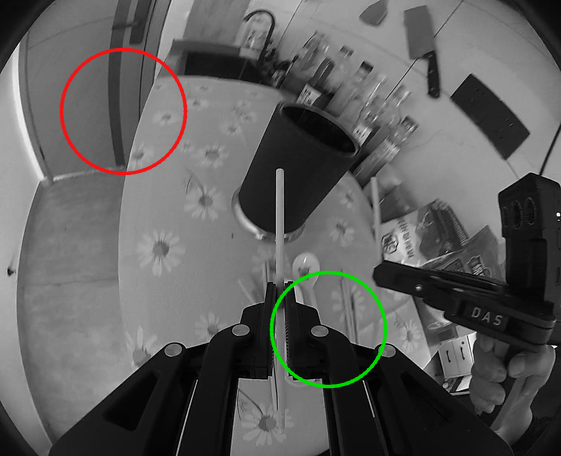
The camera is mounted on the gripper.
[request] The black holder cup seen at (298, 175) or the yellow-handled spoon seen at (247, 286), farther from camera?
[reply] Of the black holder cup seen at (298, 175) and the yellow-handled spoon seen at (247, 286), the more distant from the viewpoint is the yellow-handled spoon.
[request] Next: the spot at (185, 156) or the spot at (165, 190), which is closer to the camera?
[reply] Looking at the spot at (185, 156) and the spot at (165, 190), the camera sits closer to the spot at (165, 190).
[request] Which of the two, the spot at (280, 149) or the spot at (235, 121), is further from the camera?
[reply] Ranking the spot at (280, 149) and the spot at (235, 121) by depth, the farther comes out as the spot at (235, 121).
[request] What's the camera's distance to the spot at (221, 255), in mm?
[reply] From the viewpoint of this photo, the spot at (221, 255) is 268 mm away.
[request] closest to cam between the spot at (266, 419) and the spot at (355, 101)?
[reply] Weighing the spot at (266, 419) against the spot at (355, 101) for camera distance, the nearer is the spot at (266, 419).
